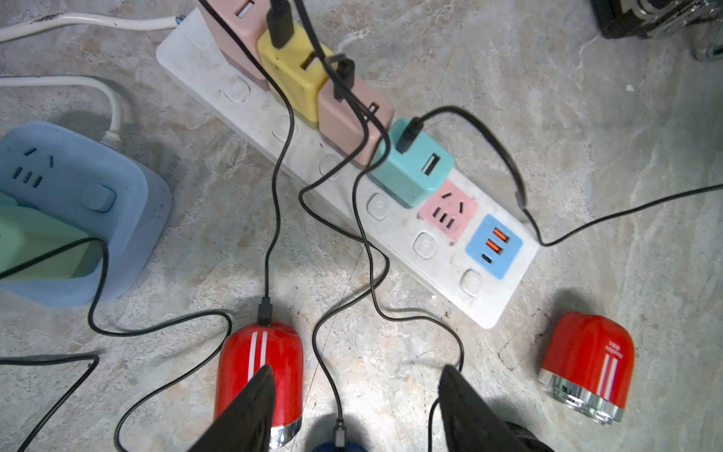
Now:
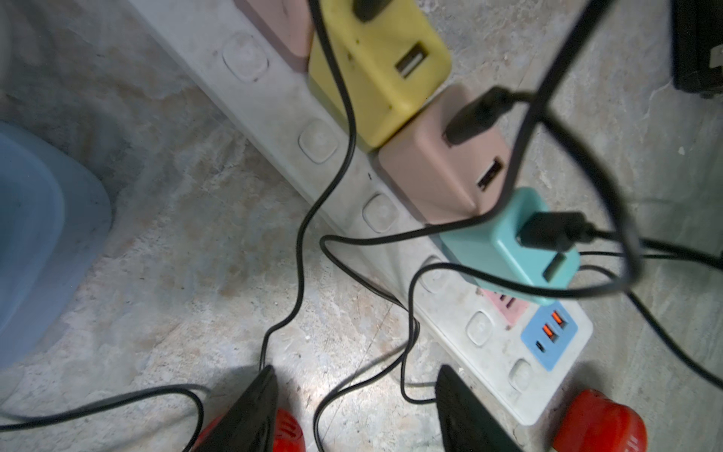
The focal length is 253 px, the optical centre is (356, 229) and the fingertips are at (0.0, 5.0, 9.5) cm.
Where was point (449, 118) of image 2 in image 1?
[337, 86]
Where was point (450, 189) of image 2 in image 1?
[347, 127]
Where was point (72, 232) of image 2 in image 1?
[151, 204]
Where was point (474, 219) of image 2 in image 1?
[365, 142]
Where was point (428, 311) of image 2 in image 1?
[378, 233]
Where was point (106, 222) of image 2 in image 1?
[169, 203]
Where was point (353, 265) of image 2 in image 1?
[329, 218]
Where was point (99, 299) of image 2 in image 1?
[166, 253]
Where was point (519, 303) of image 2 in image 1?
[458, 223]
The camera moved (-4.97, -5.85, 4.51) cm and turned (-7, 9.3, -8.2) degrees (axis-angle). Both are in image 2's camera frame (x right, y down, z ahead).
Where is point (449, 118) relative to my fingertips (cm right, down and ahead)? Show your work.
In image 1: (337, 86)
Lens distortion: small
Corrected for the turn = (337, 86) rotated by (7, -9.3, 8.2) degrees = (317, 34)
Shift in x = 317 - 449 = -132 px
Pixels from centre = 317 - 356 = -39 px
Depth = (focal length * move right - pixels from centre * move ahead) / shift = (253 * (-4.97) - (-39) * 4.51) / (-132) = (-1257.41 - (-175.89)) / (-132) = -1081.52 / (-132) = 8.2 cm
Right of the camera: about 3.0 cm
Down from the camera: about -3.4 cm
Offset = (right, down, depth) - fingertips = (3.0, -3.4, 8.2) - (0.0, 5.0, 9.5) = (3.0, -8.4, -1.3) cm
Would closing now pinch that exact spot? no
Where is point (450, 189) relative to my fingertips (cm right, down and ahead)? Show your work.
In image 1: (347, 127)
Lens distortion: small
Corrected for the turn = (347, 127) rotated by (7, -9.3, 8.2) degrees = (322, 84)
Shift in x = 322 - 450 = -128 px
Pixels from centre = 322 - 356 = -34 px
Depth = (focal length * move right - pixels from centre * move ahead) / shift = (253 * (-4.97) - (-34) * 4.51) / (-128) = (-1257.41 - (-153.34)) / (-128) = -1104.07 / (-128) = 8.6 cm
Right of the camera = (x - centre x) * depth / focal length = (450 - 356) * 8.6 / 253 = 3.2 cm
Down from the camera = (y - centre y) * depth / focal length = (189 - 229) * 8.6 / 253 = -1.4 cm
Offset = (right, down, depth) - fingertips = (3.2, -1.4, 8.6) - (0.0, 5.0, 9.5) = (3.2, -6.4, -0.9) cm
Would closing now pinch that exact spot? no
